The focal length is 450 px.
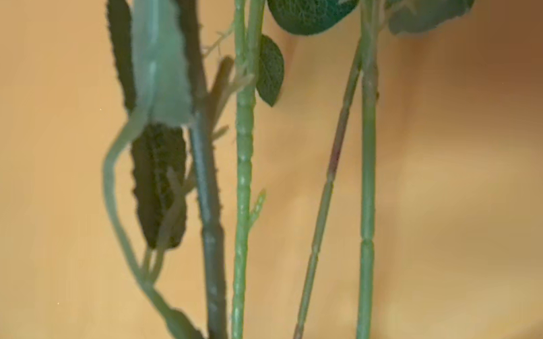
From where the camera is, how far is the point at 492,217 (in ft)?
0.562

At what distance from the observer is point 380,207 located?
0.185m

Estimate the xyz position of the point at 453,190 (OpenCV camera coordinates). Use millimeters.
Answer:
(64, 6, 176)

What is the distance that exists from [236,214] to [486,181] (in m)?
0.098

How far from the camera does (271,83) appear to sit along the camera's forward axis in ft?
0.630

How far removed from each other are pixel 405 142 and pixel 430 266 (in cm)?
4.4

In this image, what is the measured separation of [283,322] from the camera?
200 mm

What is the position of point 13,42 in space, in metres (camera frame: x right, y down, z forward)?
(-0.159, -0.074, 0.258)

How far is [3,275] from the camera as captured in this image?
26.3 centimetres

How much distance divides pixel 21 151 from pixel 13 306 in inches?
3.40

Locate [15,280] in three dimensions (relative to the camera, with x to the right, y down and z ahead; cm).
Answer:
(-15.3, 6.2, 25.9)

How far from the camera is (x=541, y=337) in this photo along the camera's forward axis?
0.549 ft

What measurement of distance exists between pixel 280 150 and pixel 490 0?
94 millimetres

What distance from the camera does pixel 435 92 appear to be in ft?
0.581

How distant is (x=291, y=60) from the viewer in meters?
0.196

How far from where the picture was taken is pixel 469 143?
17.3 cm

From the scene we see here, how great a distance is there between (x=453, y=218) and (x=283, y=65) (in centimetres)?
8.6
